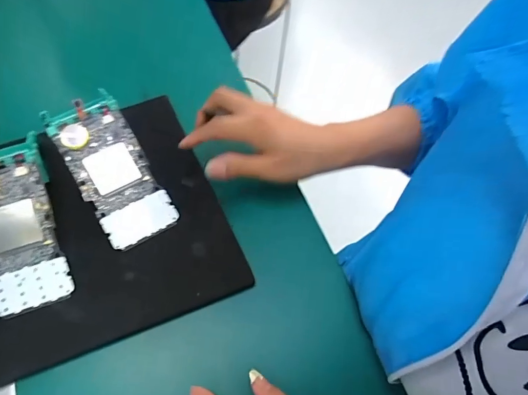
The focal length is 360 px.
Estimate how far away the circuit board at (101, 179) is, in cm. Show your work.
Opposite edges: (75, 99), (151, 237)
True size ≈ 14.8 cm
Size in the image = √((151 - 75)² + (237 - 99)²) = 158 px
Depth = focal length · true size / size in the image = 360 · 14.8 / 158 = 33.7 cm
